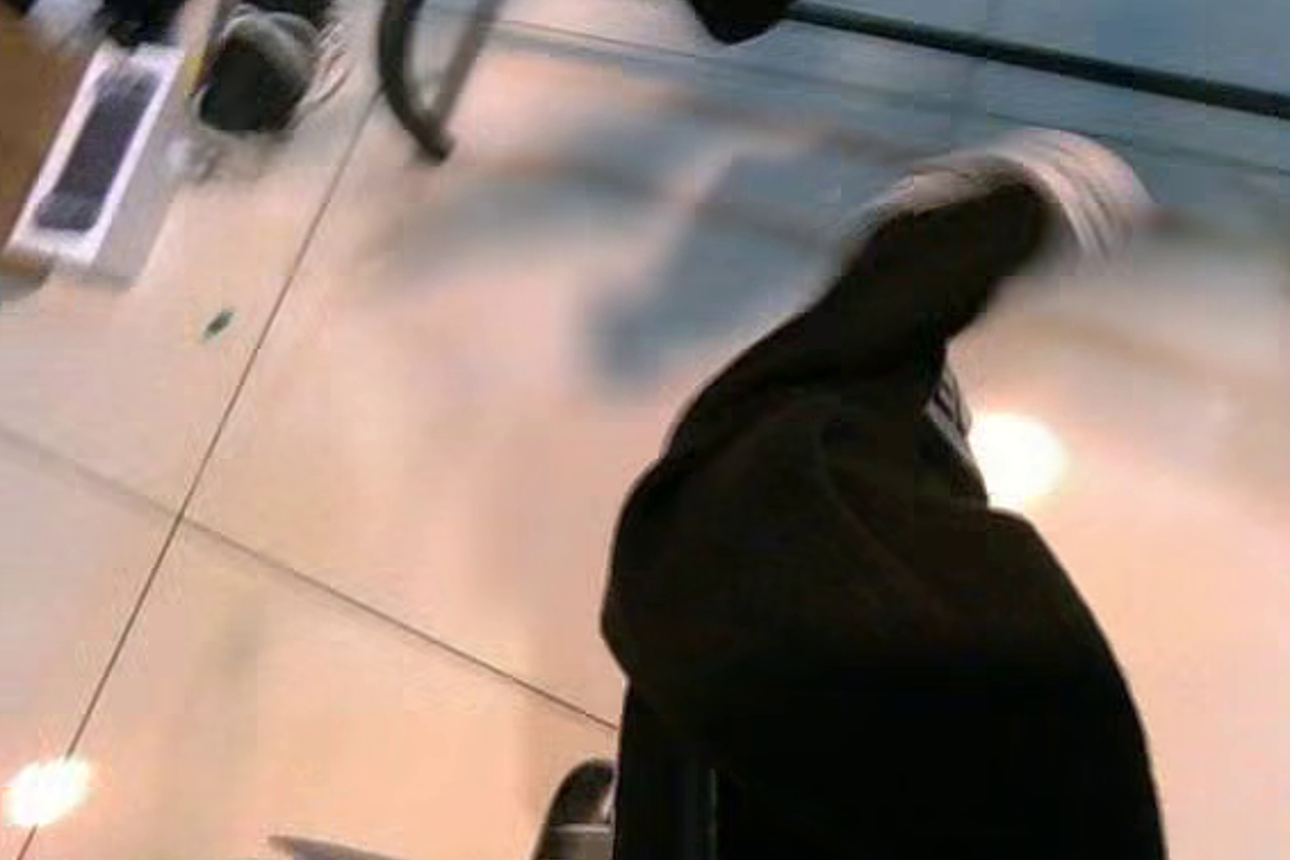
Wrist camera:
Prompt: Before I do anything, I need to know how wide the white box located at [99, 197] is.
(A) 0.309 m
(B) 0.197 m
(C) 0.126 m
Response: C

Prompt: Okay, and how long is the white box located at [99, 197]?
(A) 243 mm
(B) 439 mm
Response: A

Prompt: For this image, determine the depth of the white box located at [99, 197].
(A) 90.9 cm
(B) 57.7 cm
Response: A

